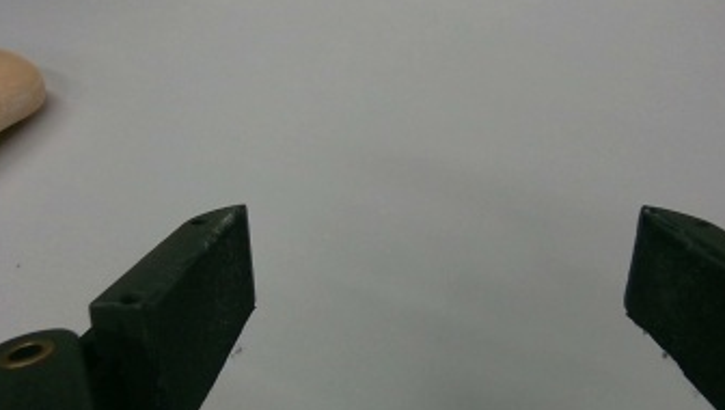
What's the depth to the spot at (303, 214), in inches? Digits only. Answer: 7.2
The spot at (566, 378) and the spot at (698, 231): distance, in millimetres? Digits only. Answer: 81
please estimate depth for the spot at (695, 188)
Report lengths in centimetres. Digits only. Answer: 18.7
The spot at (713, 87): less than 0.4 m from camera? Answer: yes
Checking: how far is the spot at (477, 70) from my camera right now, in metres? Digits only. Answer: 0.239
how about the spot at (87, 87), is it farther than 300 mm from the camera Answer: no
